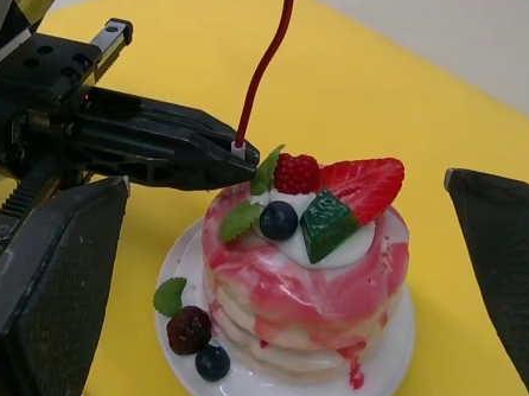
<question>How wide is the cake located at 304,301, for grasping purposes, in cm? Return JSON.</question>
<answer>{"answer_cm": 7.3}</answer>
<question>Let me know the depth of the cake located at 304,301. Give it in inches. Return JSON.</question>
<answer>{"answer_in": 6.3}</answer>
